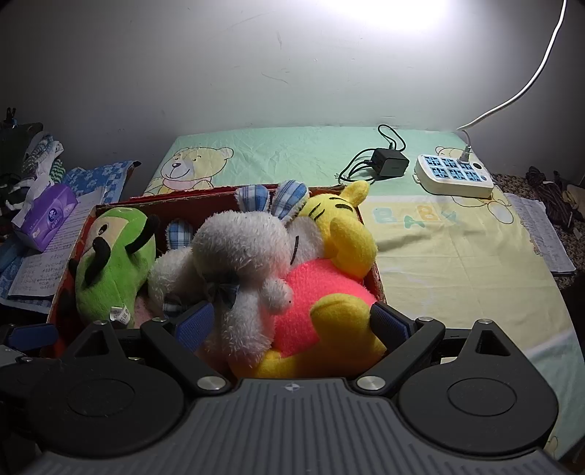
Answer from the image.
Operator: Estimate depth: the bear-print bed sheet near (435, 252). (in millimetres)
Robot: ~370 mm
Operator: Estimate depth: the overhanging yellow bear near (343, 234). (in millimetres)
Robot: ~190 mm
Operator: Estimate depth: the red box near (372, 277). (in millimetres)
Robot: ~199 mm
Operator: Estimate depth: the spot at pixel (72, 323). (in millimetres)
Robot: ~186 mm
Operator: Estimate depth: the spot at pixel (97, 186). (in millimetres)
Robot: ~509 mm
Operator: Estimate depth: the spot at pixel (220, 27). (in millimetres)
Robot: ~428 mm
